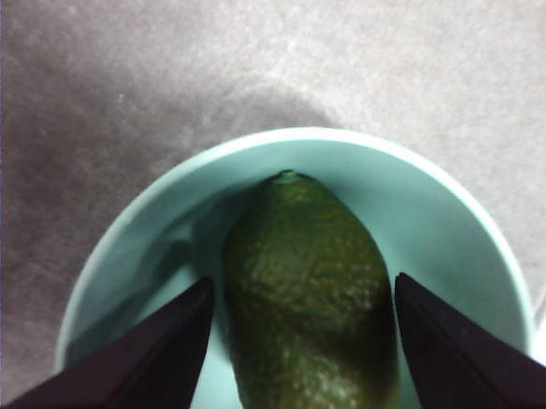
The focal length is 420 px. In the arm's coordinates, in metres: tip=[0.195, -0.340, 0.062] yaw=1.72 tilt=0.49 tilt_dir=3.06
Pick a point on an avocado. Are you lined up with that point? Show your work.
Avocado: pixel (308, 298)
Going straight down, the gripper lands at: (309, 287)
Error right in the picture ≈ -0.003 m
Error up in the picture ≈ 0.000 m
Picture right, in the arm's axes = (cos(yaw), sin(yaw)) = (cos(1.72), sin(1.72)) = (-0.149, 0.989)
Picture up, in the arm's axes = (-sin(yaw), cos(yaw)) = (-0.989, -0.149)
Move = error right × picture right + error up × picture up = -0.003 × (-0.149, 0.989) + 0.000 × (-0.989, -0.149) = (0.000, -0.003) m
Goal = tip + move = (0.195, -0.340) + (0.000, -0.003) = (0.195, -0.343) m
Distance to move = √(0.000² + (-0.003)²) = 0.003 m
Lined up (within 0.02 m)? 0.003 < 0.02, so yes
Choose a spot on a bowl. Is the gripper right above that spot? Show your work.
Bowl: pixel (141, 242)
Going straight down, the gripper lands at: (309, 287)
Error right in the picture ≈ -0.045 m
Error up in the picture ≈ 0.013 m
Picture right, in the arm's axes = (cos(yaw), sin(yaw)) = (cos(1.72), sin(1.72)) = (-0.149, 0.989)
Picture up, in the arm's axes = (-sin(yaw), cos(yaw)) = (-0.989, -0.149)
Move = error right × picture right + error up × picture up = -0.045 × (-0.149, 0.989) + 0.013 × (-0.989, -0.149) = (-0.006, -0.046) m
Goal = tip + move = (0.195, -0.340) + (-0.006, -0.046) = (0.189, -0.386) m
Distance to move = √((-0.006)² + (-0.046)²) = 0.046 m
Lined up (within 0.02 m)? 0.046 ≥ 0.02, so no
